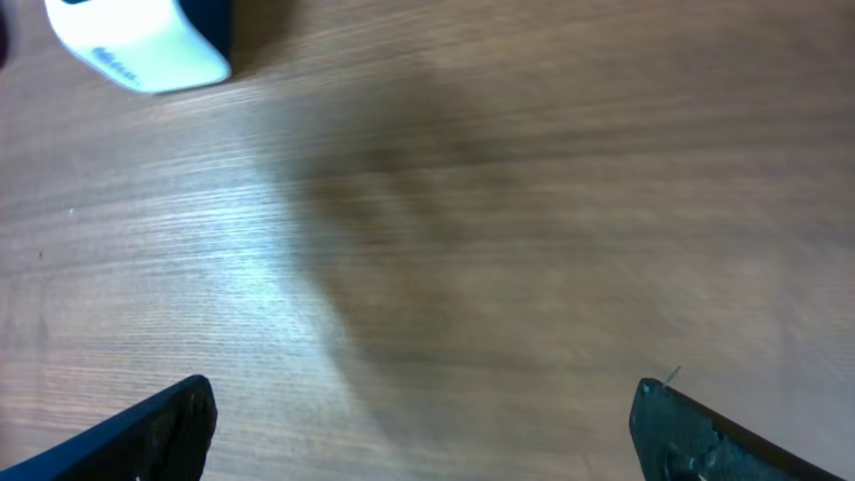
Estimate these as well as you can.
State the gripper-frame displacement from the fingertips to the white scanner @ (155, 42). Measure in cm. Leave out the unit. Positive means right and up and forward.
[-15.0, 7.2, 19.0]
